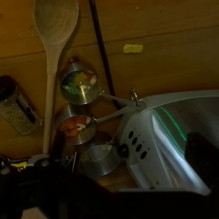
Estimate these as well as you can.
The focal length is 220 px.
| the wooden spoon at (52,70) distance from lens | 0.31 meters |
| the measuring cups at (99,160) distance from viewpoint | 0.44 meters |
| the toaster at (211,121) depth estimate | 0.37 meters |
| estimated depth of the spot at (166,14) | 0.32 meters |
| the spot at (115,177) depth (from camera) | 0.50 meters |
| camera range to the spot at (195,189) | 0.31 meters |
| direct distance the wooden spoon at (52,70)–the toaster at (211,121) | 0.26 meters |
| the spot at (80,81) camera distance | 0.33 meters |
